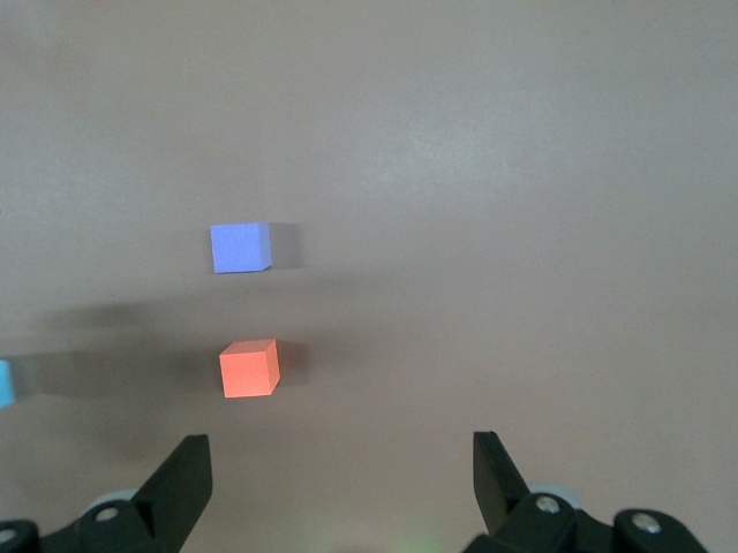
<question>Is the spot at column 394, row 485 less than 100 centimetres from the camera?</question>
<answer>Yes.</answer>
<question>In this photo, does the spot at column 505, row 28 lie less than 40 centimetres from the point the shot was taken from?</question>
<answer>No.</answer>
<question>What's the camera depth reading for the spot at column 522, row 393?</question>
<answer>Somewhere near 64.5 centimetres.</answer>
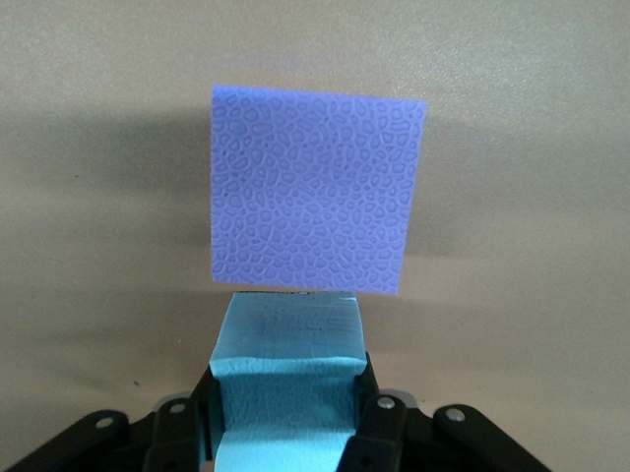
<question>Is the spot at column 128, row 377 less than 50 centimetres from the camera?</question>
<answer>Yes.</answer>
<question>In this photo, does the spot at column 591, row 194 lie less than 10 centimetres from the point the shot was taken from?</question>
<answer>No.</answer>
<question>What's the camera depth reading for the spot at column 271, row 258?</question>
<answer>Somewhere near 11.7 centimetres.</answer>
